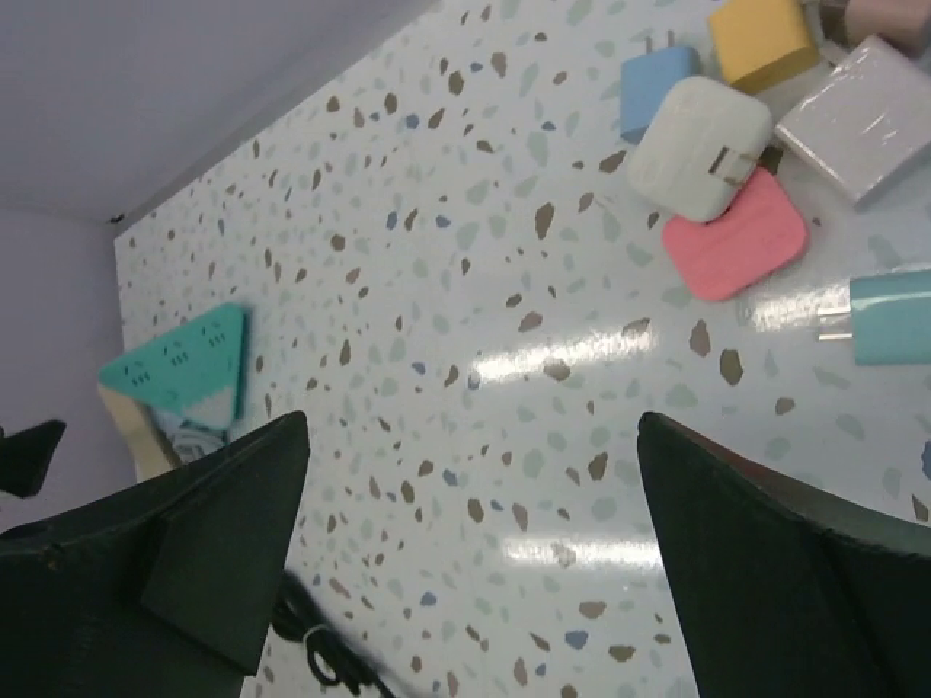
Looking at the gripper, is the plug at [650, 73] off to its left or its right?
Pretty sure it's right.
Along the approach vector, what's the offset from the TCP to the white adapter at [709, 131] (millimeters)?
Approx. 192mm.
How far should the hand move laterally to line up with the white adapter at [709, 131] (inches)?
Roughly 4.7in to the right for the white adapter at [709, 131].
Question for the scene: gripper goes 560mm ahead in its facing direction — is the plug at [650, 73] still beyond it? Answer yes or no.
No.
